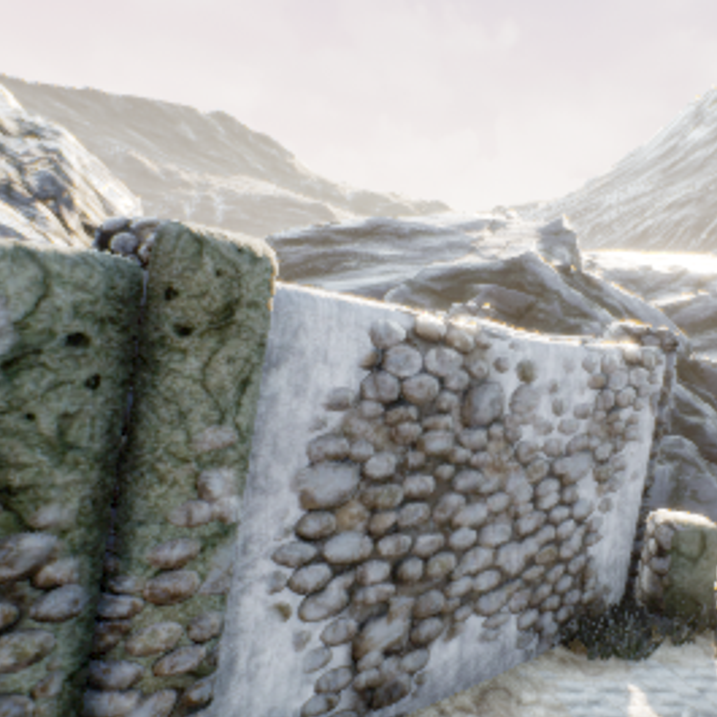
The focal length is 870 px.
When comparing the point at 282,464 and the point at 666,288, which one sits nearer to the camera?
the point at 282,464

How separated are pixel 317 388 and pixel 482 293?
46.6 ft

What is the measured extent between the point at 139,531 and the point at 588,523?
5.07 m

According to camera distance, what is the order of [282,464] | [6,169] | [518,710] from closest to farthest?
[282,464] → [518,710] → [6,169]

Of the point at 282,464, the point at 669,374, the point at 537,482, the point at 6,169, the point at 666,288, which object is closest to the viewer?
the point at 282,464

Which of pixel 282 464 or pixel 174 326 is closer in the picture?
pixel 174 326

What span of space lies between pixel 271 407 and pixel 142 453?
875 mm

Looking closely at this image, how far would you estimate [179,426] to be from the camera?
4.48 m

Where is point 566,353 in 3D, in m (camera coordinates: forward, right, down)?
(7.41, 1.85, -0.04)

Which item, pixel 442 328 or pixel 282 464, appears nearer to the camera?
pixel 282 464

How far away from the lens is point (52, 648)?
435 centimetres

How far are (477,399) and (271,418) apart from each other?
2.00 m

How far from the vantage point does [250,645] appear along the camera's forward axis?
17.2 feet

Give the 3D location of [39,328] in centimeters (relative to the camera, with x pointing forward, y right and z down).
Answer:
(406, -134, -12)

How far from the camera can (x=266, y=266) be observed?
4.70 meters

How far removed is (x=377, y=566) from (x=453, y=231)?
22439 millimetres

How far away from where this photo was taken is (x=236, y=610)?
5125mm

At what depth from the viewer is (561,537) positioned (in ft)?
25.7

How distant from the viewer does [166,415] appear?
4418 mm

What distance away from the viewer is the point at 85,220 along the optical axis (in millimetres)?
12205

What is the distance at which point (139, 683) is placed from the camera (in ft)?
14.9

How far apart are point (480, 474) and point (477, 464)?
0.11 meters

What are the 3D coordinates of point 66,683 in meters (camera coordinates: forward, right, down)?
(4.44, -1.36, 1.57)
